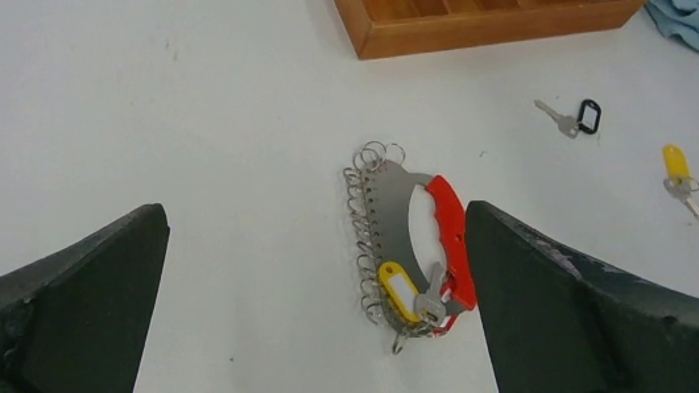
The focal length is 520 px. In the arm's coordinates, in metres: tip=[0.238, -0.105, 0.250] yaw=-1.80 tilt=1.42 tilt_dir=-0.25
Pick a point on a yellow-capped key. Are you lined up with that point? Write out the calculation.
Yellow-capped key: pixel (396, 292)
Going straight down, the gripper lands at: (256, 353)
Error right in the image ≈ 0.100 m
Error up in the image ≈ 0.045 m
Image right, in the arm's axes = (cos(yaw), sin(yaw)) = (cos(-1.80), sin(-1.80)) = (-0.227, -0.974)
Image up, in the arm's axes = (-sin(yaw), cos(yaw)) = (0.974, -0.227)
Move = error right × image right + error up × image up = 0.100 × (-0.227, -0.974) + 0.045 × (0.974, -0.227) = (0.021, -0.108) m
New position = tip + move = (0.238, -0.105) + (0.021, -0.108) = (0.259, -0.213) m
Distance to move = √(0.021² + (-0.108)²) = 0.110 m
Lined up (within 0.02 m)? 0.110 ≥ 0.02, so no
